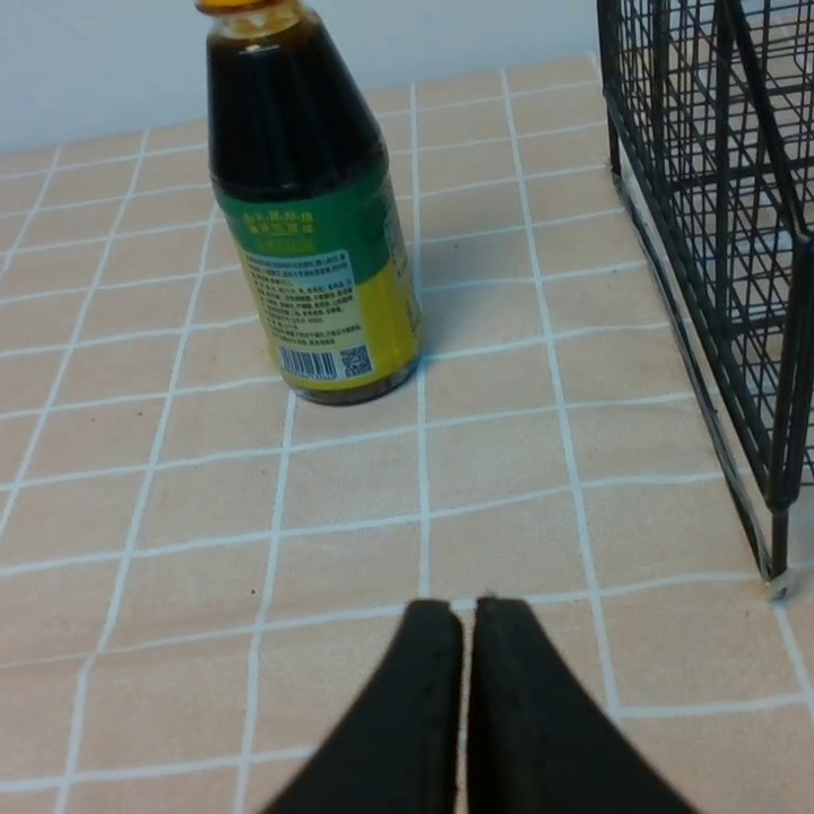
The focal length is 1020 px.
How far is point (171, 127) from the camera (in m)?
0.55
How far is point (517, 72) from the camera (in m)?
0.55
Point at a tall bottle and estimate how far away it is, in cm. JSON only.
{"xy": [297, 145], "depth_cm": 29.3}
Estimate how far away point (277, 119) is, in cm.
28.9
